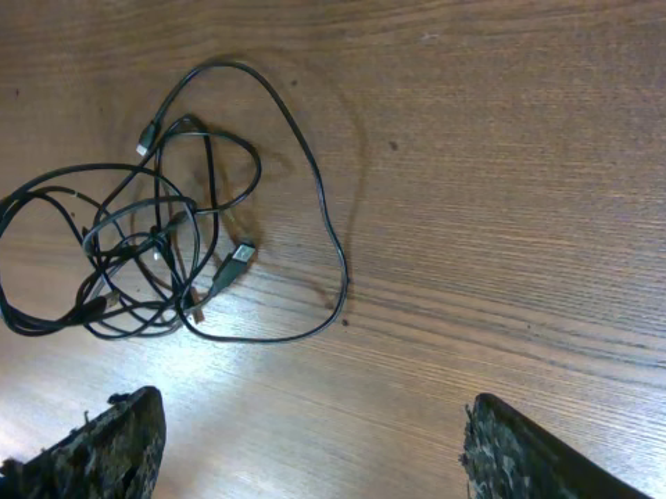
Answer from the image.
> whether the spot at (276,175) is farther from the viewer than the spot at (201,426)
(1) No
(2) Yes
1
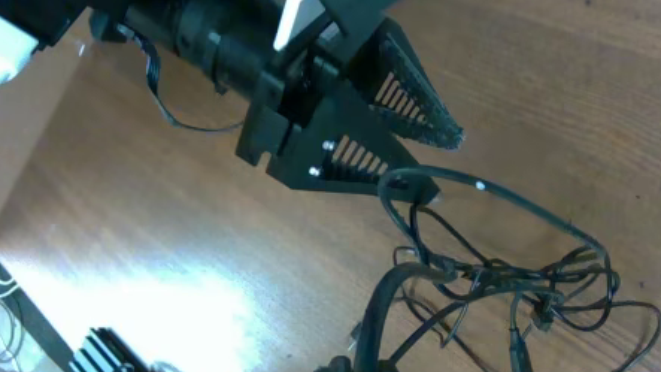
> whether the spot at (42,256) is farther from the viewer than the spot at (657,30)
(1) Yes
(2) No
1
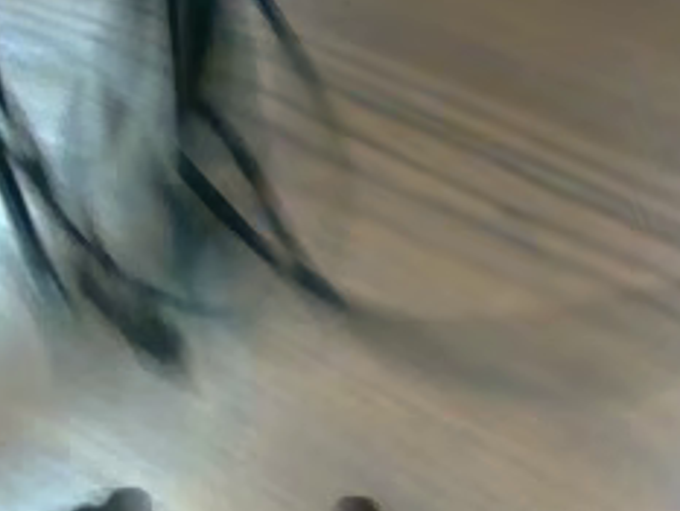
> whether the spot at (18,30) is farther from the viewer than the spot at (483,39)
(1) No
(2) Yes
2
